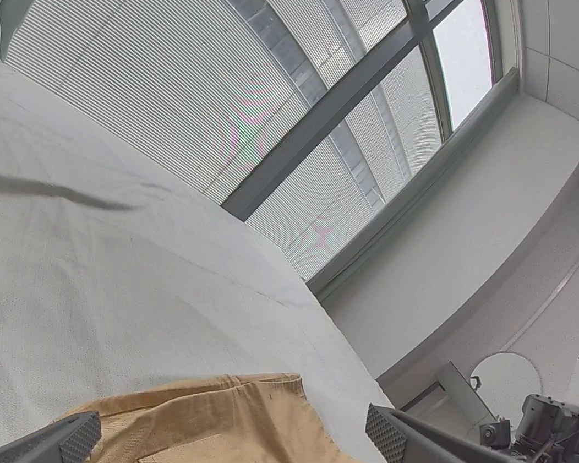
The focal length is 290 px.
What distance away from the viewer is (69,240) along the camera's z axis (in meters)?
0.304

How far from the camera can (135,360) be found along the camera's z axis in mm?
256

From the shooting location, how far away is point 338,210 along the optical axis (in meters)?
1.995

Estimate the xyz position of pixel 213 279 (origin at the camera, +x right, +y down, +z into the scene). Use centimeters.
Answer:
(-16.3, 10.4, 59.7)

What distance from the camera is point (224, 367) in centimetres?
37.9

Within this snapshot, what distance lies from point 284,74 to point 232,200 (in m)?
0.695

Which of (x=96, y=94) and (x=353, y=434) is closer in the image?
(x=353, y=434)

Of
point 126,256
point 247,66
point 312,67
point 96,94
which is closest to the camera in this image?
point 126,256

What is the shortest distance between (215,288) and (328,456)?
383 millimetres

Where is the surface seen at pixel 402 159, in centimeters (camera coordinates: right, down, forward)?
(83.9, -53.2, 210.0)

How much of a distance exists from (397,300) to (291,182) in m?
1.171

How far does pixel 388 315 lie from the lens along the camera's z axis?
203.5 centimetres

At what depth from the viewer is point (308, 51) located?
1335mm

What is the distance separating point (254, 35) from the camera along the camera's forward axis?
3.690 feet

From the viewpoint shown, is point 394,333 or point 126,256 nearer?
point 126,256

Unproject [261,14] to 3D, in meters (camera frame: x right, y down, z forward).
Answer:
(-0.078, -0.935, 1.086)

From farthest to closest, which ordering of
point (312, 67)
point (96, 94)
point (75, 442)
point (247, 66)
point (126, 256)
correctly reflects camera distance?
point (312, 67)
point (247, 66)
point (96, 94)
point (126, 256)
point (75, 442)

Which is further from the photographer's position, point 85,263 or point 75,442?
point 85,263

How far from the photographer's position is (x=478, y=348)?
87.33 inches

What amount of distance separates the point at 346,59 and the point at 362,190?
34.07 inches

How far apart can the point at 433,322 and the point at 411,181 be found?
3.381 feet

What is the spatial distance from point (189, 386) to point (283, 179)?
53.76 inches

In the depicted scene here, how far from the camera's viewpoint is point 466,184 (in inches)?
84.78
